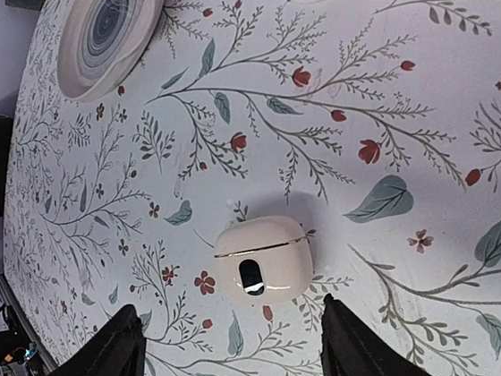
left or right to line up w/ the charging case at (263, 256)? Use a full sentence.
=> For alignment with the charging case at (263, 256), the direction of travel is right.
How much reach is still needed along the approach axis to get level with the spiral-patterned plate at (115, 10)? Use a full sentence.
=> Ignoring sideways offset, the spiral-patterned plate is ahead of the fingertips along the approach axis by 10.0 inches.
Forward distance along the approach axis, fingertips to the charging case at (263, 256)? Use a full sentence.
=> Projected onto the approach axis, the distance from the fingertips to the charging case at (263, 256) comes to 1.8 inches.
Vertically, in the tool's frame, how far is it from the tool tip's line to the spiral-patterned plate? Use a full sentence.
=> In the wrist camera image, the vertical offset of the spiral-patterned plate from the gripper's pointing line is 4.5 inches up.
Horizontally speaking, is the spiral-patterned plate right of the tool tip? (yes/no)
=> no
